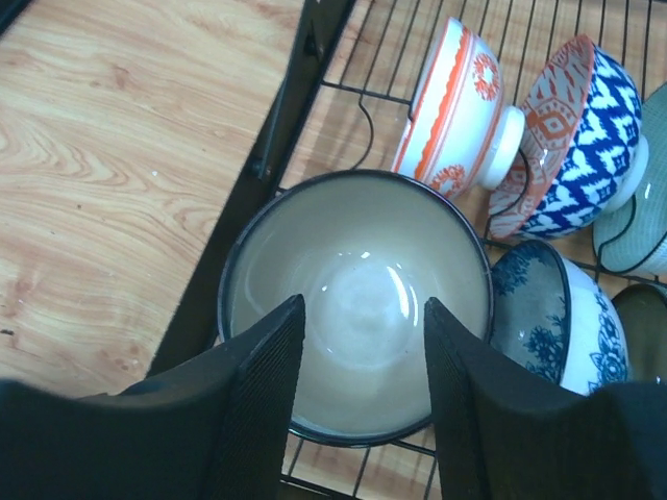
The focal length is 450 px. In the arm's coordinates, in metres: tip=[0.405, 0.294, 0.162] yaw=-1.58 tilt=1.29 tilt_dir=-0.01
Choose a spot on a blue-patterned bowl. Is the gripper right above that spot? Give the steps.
Blue-patterned bowl: at (571, 323)
Going straight down, the gripper lands at: (373, 351)
Offset right in the picture ≈ 0.074 m
Offset up in the picture ≈ -0.002 m
Picture right, in the arm's axes = (cos(yaw), sin(yaw)) = (cos(-1.58), sin(-1.58)) = (-0.009, -1.000)
Picture up, in the arm's axes = (-sin(yaw), cos(yaw)) = (1.000, -0.009)
Move = offset right · picture right + offset up · picture up = 0.074 · (-0.009, -1.000) + (-0.002) · (1.000, -0.009) = (-0.003, -0.074) m
Goal = tip + move = (0.405, 0.294) + (-0.003, -0.074) = (0.402, 0.220) m
Length of the move = √((-0.003)² + (-0.074)²) = 0.074 m
Lined up (within 0.02 m)? 0.074 ≥ 0.02, so no
